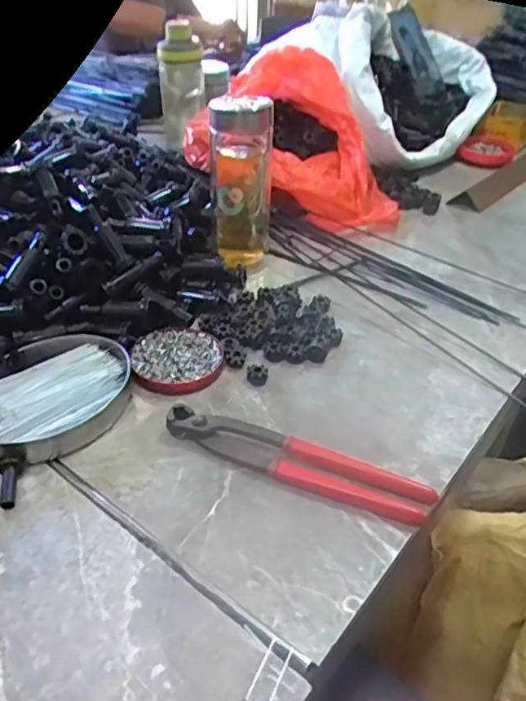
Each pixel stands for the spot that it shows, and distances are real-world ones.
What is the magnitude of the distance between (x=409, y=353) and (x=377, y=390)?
6.6 cm

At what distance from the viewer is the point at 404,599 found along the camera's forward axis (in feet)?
1.959

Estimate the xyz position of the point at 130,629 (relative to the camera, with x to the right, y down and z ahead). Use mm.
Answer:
(-76, 160, 334)

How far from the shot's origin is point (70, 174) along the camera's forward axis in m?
0.609

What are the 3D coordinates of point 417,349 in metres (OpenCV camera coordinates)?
(0.146, -0.001, 0.552)

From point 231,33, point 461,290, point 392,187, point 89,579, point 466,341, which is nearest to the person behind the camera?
point 89,579

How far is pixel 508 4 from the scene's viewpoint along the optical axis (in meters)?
1.272

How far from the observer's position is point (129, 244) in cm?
56.9

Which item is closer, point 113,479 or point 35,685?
point 35,685

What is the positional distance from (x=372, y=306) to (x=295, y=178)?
220mm

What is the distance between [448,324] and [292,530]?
29.1 centimetres

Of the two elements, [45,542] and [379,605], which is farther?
[379,605]

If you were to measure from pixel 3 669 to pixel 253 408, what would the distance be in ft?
0.814

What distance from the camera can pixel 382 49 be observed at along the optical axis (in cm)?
98.6

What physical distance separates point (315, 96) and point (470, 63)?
1.198 feet

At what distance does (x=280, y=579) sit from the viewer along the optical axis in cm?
36.1

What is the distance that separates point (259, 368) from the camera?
0.506 m

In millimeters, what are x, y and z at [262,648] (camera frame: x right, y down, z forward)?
(0, 168, 328)

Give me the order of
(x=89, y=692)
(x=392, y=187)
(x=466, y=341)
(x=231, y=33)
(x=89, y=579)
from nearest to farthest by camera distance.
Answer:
(x=89, y=692) → (x=89, y=579) → (x=466, y=341) → (x=392, y=187) → (x=231, y=33)

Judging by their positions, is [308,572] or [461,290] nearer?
[308,572]

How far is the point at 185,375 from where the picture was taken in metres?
0.501

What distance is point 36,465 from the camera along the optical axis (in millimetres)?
426

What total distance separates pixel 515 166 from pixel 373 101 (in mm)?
254
